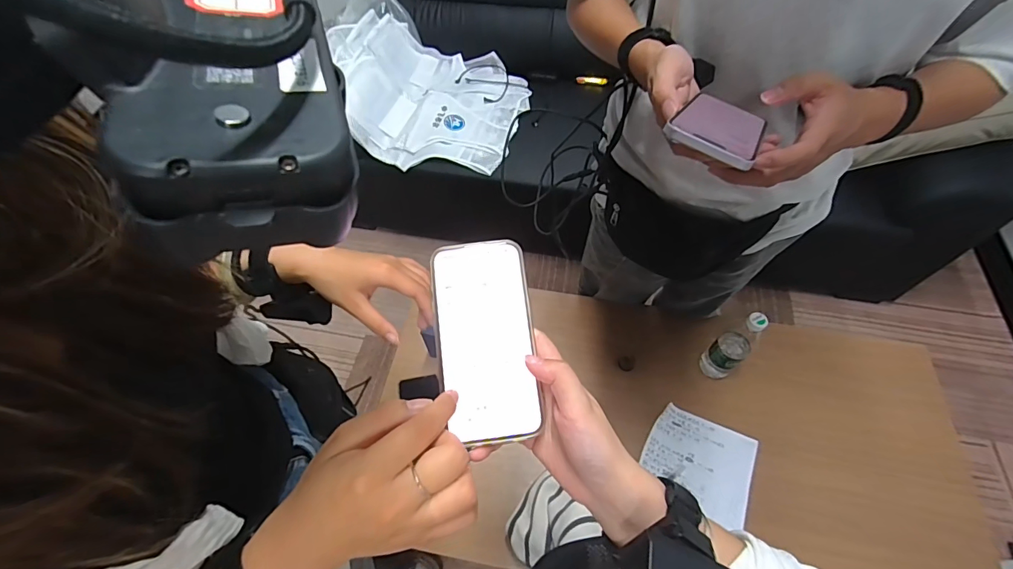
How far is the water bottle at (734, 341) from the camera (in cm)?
87.2
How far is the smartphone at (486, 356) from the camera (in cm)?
32.6
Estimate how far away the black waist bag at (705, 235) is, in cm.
69.3
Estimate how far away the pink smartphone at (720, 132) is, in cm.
37.5
